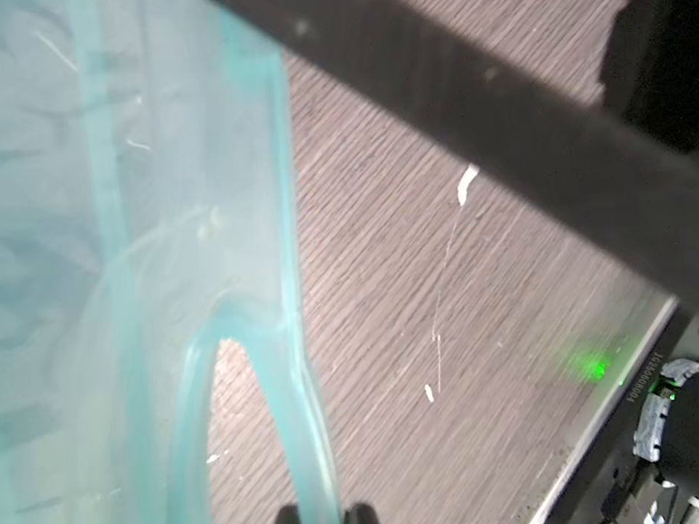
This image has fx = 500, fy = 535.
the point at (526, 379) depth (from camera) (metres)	0.255
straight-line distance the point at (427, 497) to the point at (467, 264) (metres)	0.098
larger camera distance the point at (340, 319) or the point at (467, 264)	point at (467, 264)
